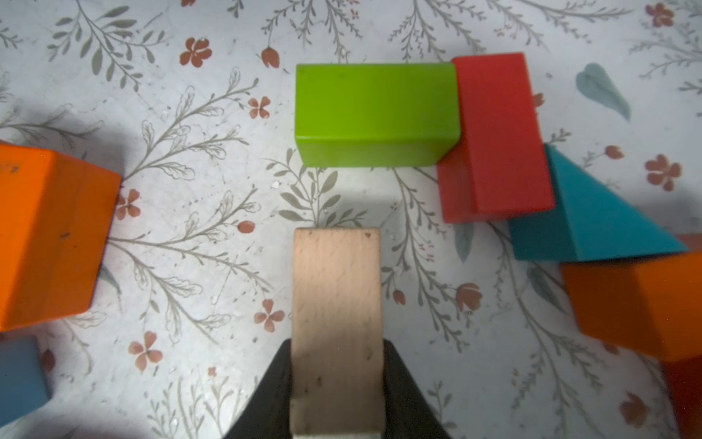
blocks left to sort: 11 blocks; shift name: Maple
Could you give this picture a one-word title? Blocks
If you measured straight from the red wooden brick at x=498, y=132 to the plain tan wooden brick at x=337, y=289 with a ruler, what would you get (centimeters)? 7.8
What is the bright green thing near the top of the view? a rectangular toy block
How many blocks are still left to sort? 11 blocks
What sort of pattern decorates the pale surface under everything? leafy sprigs and small flowers
what depth is the red wooden brick at x=498, y=132 at
(Unit: centimeters) 9.0
